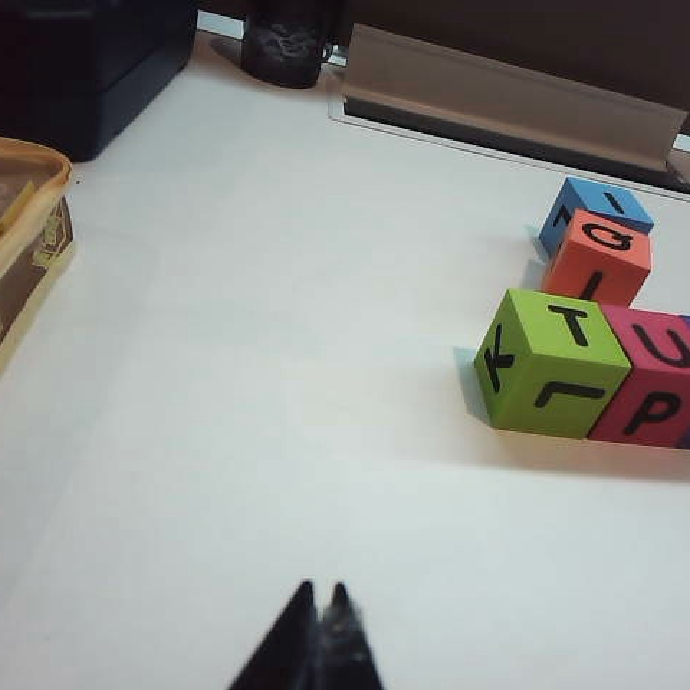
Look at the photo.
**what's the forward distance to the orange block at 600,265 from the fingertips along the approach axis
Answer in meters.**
Looks like 0.305 meters.

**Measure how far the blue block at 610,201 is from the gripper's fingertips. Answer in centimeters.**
42.0 centimeters away.

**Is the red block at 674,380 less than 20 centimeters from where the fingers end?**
No

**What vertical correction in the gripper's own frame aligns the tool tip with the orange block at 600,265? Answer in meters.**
It's 0.068 meters down in the gripper's frame.

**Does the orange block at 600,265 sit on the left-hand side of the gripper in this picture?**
No

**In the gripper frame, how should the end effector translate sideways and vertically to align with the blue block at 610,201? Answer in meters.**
It's 0.162 meters right and 0.053 meters down.

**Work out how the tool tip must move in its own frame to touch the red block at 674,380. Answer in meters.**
Go 0.144 meters right, 0.084 meters down and 0.199 meters forward.

